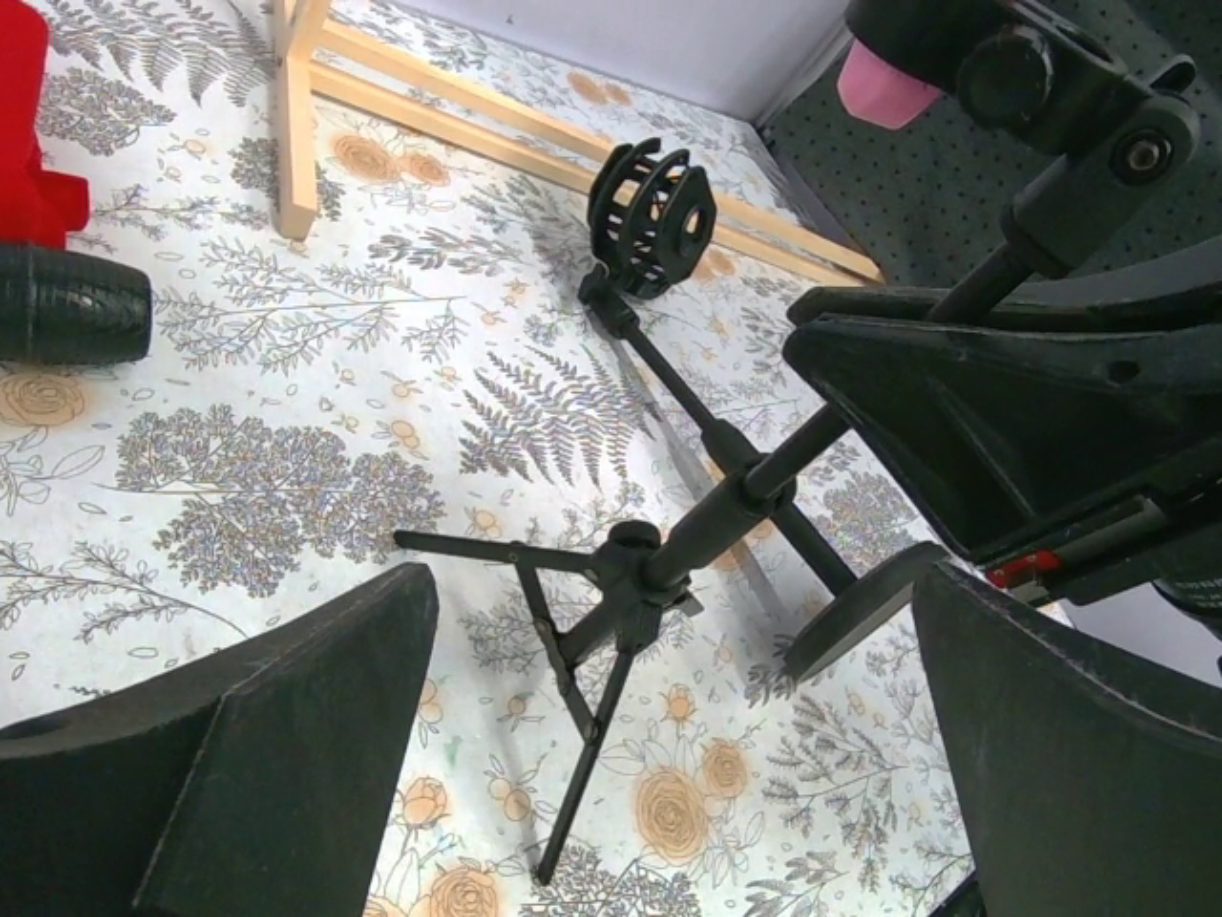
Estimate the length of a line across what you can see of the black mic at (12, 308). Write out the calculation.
Real size ≈ 4.1 cm
Edge pixels: (10, 359), (16, 244)
Size in the image = sqrt((16 - 10)^2 + (359 - 244)^2) = 115 px
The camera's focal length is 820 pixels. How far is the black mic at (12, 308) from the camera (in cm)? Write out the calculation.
Depth = focal length * real size / size in the image = 820 * 4.1 / 115 = 29.2 cm
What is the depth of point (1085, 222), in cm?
17.8
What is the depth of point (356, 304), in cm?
42.9
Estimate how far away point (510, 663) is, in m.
0.368
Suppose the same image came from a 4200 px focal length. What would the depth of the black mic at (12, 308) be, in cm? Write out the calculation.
Depth = focal length * real size / size in the image = 4200 * 4.1 / 115 = 149.7 cm
